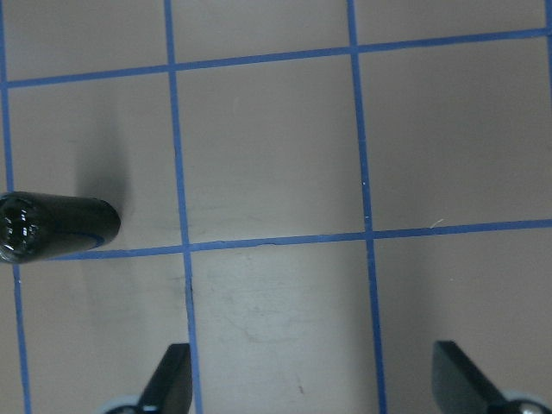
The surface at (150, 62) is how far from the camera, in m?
0.54 meters.
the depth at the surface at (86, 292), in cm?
54 centimeters.
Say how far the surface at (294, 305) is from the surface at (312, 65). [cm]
31 centimeters.
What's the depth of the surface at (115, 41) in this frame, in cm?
54 centimeters.
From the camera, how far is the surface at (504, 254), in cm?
50 centimeters.
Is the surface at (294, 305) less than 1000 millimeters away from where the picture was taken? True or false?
True.
